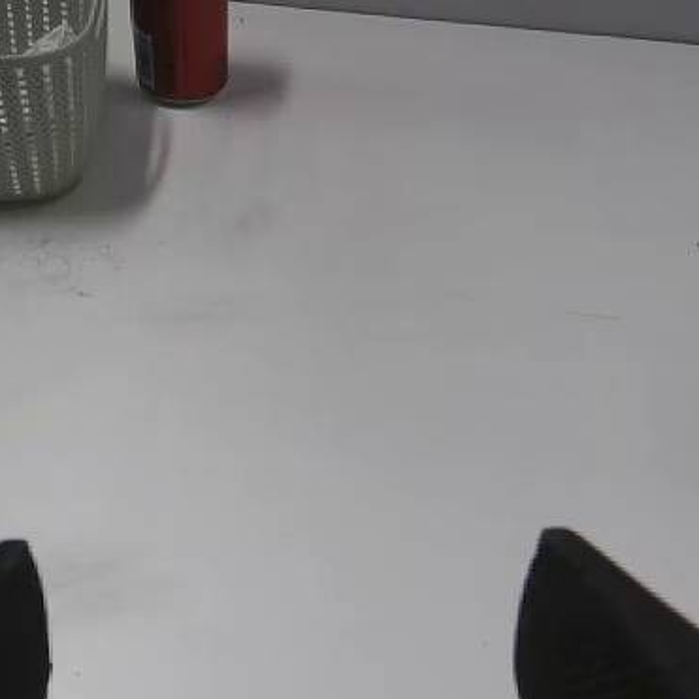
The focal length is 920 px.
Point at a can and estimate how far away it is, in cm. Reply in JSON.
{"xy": [178, 32], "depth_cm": 51.3}
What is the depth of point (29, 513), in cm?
36.6
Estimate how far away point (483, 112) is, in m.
0.565
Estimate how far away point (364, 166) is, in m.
0.525
